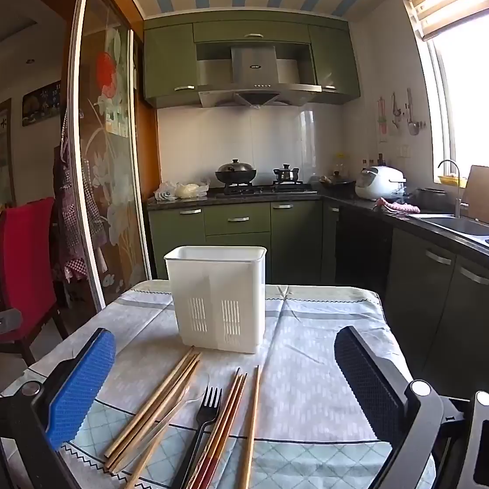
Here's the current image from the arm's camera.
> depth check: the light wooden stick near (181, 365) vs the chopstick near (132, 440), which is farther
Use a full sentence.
Of the light wooden stick near (181, 365) and the chopstick near (132, 440), the one farther from the camera is the light wooden stick.
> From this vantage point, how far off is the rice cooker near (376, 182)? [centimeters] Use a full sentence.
From where the picture was taken, the rice cooker near (376, 182) is about 136.4 cm away.
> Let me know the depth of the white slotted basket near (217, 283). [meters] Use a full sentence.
The camera is separated from the white slotted basket near (217, 283) by 0.373 m.
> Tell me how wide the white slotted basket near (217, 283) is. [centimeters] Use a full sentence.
For the white slotted basket near (217, 283), the width is 13.8 cm.
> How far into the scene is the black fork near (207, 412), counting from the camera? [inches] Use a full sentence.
The distance from the camera to the black fork near (207, 412) is 11.6 in.
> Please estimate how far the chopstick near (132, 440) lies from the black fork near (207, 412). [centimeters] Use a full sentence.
The 3D distance between the chopstick near (132, 440) and the black fork near (207, 412) comes to 10.0 cm.
